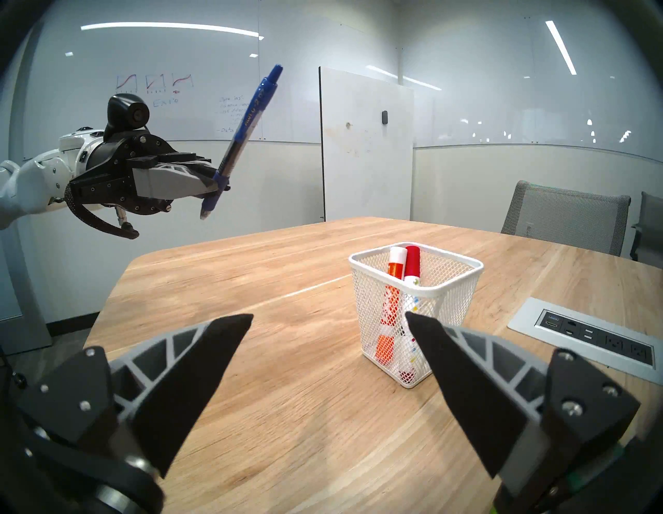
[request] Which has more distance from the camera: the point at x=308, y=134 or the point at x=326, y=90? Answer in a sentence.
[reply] The point at x=308, y=134, it's more distant.
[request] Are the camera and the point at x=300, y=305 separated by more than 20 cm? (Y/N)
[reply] Y.
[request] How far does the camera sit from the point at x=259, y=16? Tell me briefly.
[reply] Close to 170 cm.
